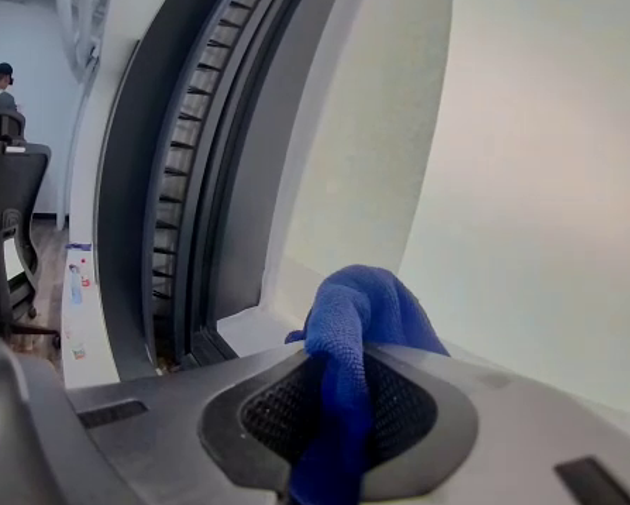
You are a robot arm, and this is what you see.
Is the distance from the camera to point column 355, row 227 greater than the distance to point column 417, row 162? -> Yes
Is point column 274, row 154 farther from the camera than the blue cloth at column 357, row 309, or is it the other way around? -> point column 274, row 154
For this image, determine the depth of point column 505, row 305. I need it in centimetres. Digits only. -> 8.0
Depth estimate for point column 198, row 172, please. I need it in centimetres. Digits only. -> 10.4
